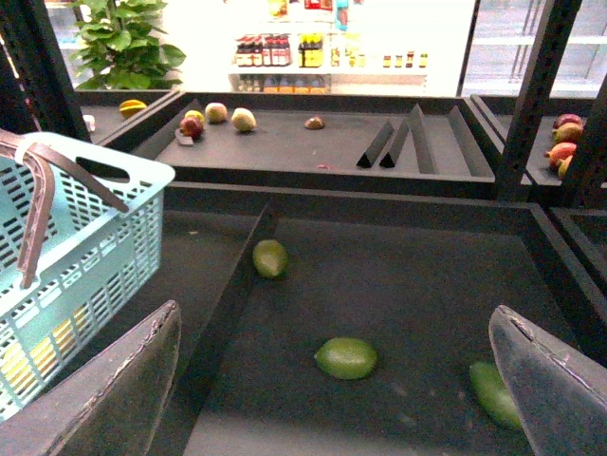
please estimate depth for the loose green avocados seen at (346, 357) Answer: around 52.0 cm
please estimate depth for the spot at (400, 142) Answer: around 124.7 cm
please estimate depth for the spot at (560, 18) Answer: around 62.9 cm
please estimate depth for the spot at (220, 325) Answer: around 58.1 cm
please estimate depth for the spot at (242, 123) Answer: around 139.3 cm
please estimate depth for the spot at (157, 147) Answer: around 125.5 cm
